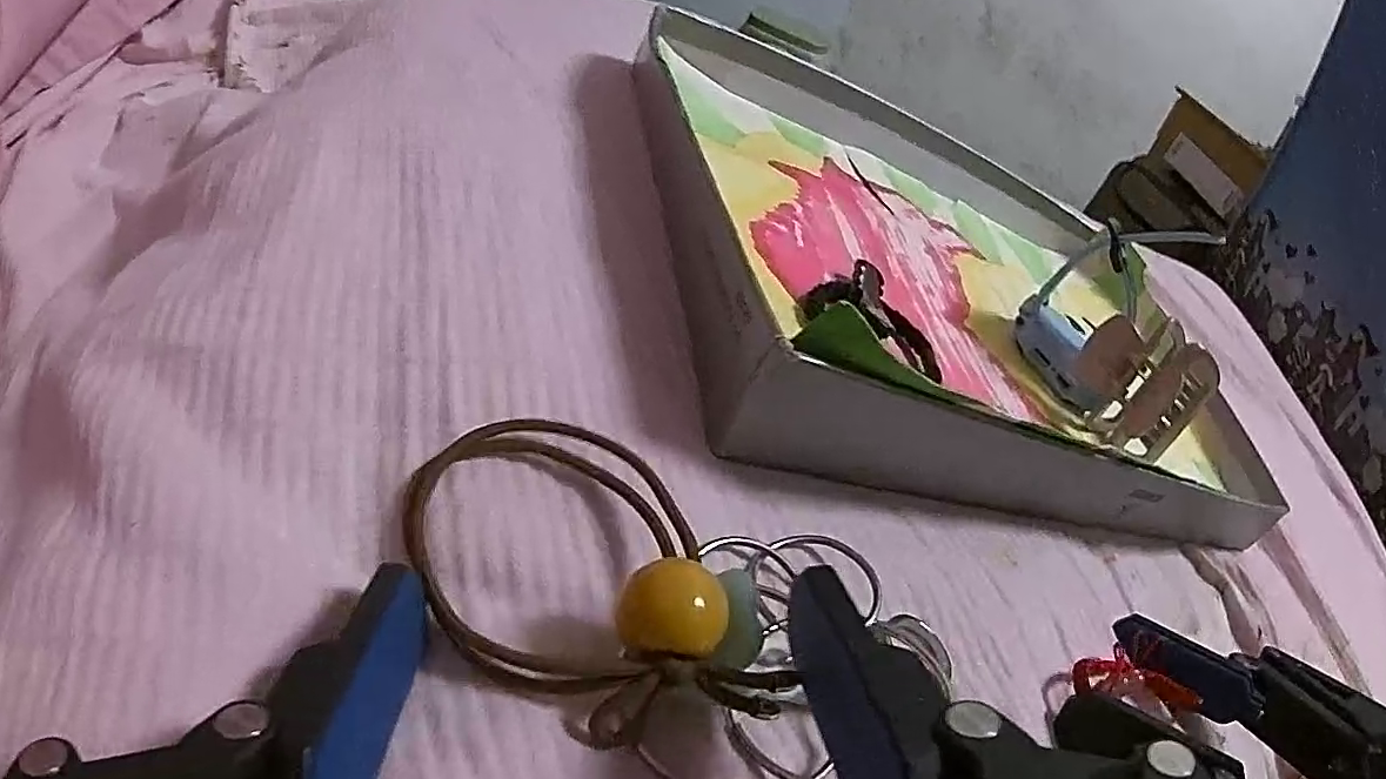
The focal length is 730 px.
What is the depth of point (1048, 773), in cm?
6.2
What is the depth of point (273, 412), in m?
0.133
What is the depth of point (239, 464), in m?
0.123
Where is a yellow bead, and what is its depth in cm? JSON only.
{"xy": [673, 611], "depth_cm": 10.5}
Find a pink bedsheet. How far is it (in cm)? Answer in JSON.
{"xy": [172, 306], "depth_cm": 14.7}
